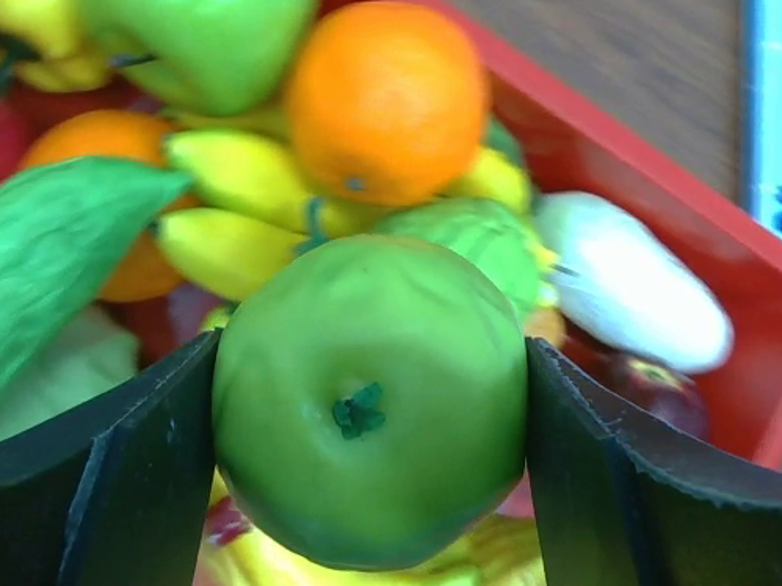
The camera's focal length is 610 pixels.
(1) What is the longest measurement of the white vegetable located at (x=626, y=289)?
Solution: It's 0.120 meters long.
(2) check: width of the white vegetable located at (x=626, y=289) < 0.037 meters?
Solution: No.
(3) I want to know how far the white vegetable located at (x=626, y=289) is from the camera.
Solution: Maybe 0.283 meters.
